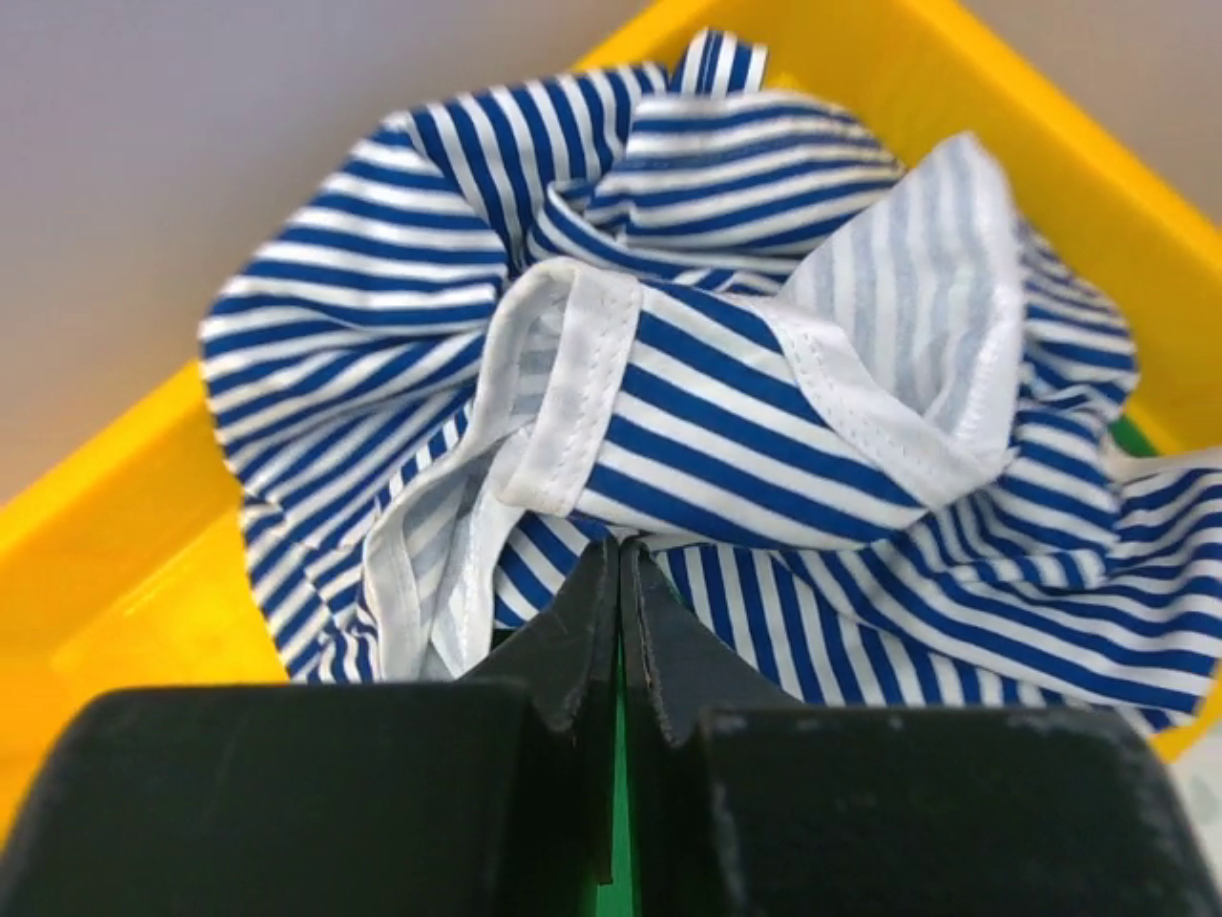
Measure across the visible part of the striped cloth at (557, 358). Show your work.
Actual size ~ 24.8 cm
Endpoints: (202, 338), (1127, 392)
Size in pixels = sqrt((1127 - 202)**2 + (392 - 338)**2) = 927 px
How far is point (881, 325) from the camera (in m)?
0.193
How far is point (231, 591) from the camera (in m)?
0.254
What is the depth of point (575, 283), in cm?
16.0
